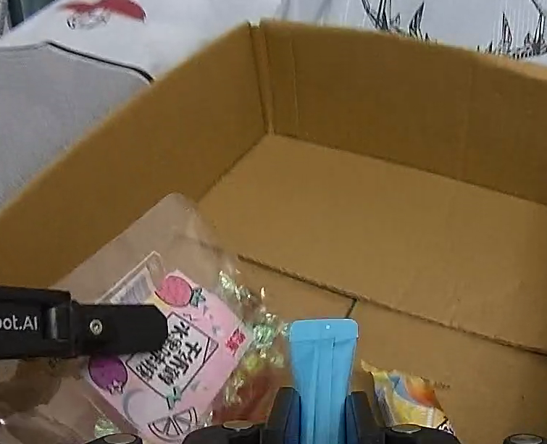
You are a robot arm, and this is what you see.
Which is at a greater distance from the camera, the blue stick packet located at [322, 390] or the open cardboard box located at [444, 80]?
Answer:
open cardboard box
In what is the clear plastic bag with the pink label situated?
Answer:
In a cardboard box.
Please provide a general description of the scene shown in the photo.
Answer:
The photo looks into an open brown cardboard box containing a clear plastic bag with a pink printed label and a small orange-yellow packet. A slender blue packet stands at the gripper's dark fingers in the foreground. Pale fabric with dark printed designs is visible beyond the box.
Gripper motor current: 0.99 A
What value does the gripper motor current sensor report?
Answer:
The gripper motor current sensor reports 0.99 A.
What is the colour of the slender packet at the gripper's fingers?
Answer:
The slender packet is light blue.
